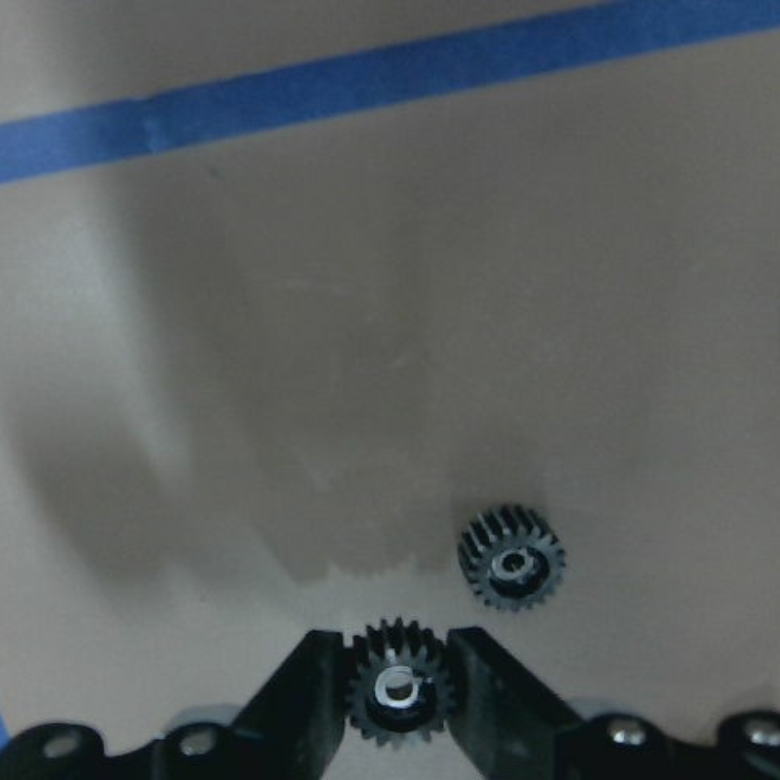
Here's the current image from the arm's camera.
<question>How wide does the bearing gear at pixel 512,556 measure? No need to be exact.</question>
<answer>2 centimetres.</answer>
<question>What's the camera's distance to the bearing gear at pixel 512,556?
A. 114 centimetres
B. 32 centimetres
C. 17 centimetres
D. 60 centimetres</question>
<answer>C</answer>
